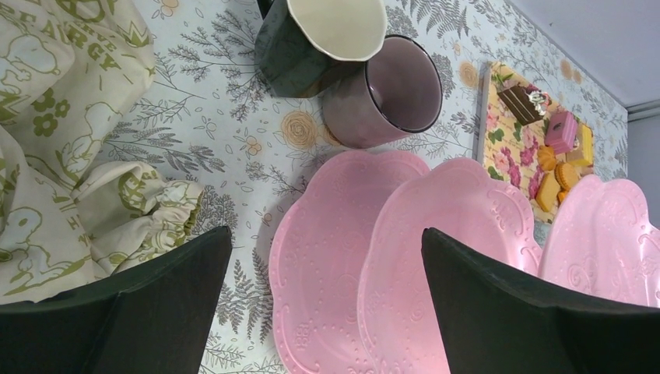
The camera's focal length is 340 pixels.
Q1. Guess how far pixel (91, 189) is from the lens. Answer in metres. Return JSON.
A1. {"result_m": 0.222}

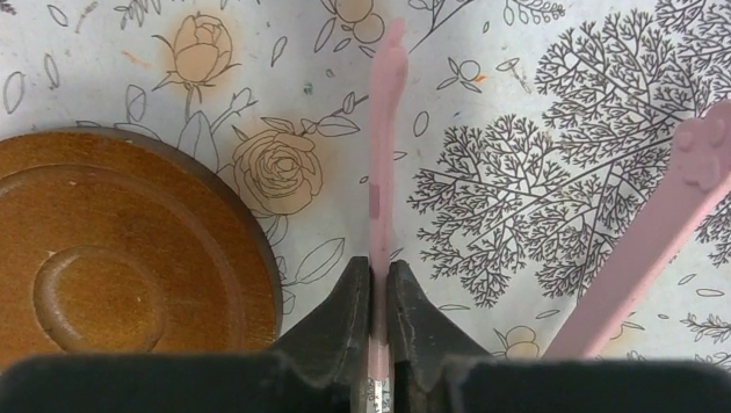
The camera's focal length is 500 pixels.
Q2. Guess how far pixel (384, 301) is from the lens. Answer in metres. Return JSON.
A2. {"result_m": 0.108}

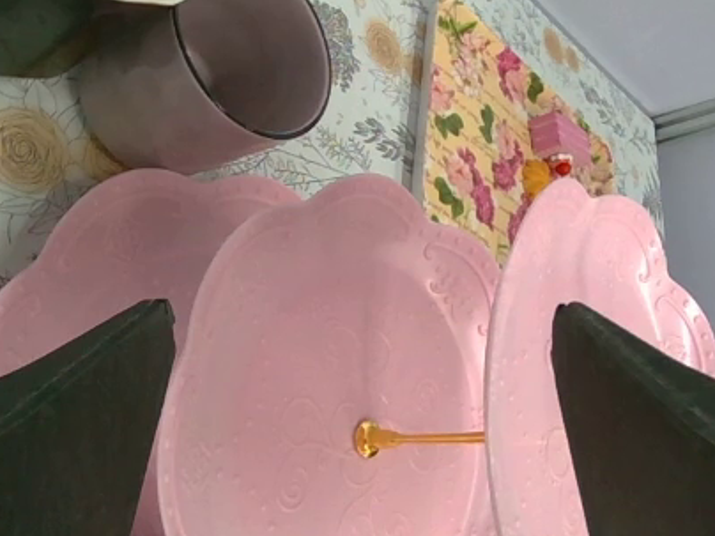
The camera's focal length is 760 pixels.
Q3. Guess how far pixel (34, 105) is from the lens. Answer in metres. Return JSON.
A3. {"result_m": 0.336}

